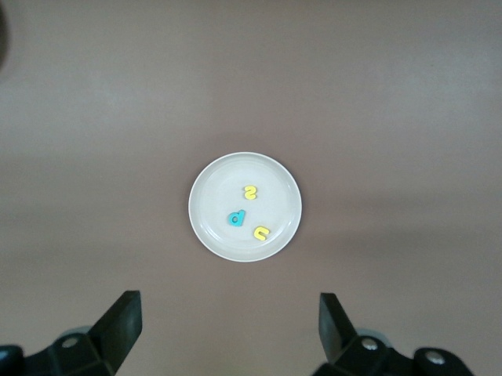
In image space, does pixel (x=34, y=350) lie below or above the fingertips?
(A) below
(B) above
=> (A)
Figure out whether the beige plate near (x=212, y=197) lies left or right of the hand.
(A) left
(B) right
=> (A)
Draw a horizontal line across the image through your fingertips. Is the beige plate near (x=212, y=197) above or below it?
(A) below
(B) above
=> (B)
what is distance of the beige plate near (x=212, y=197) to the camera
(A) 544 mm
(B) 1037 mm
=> (A)
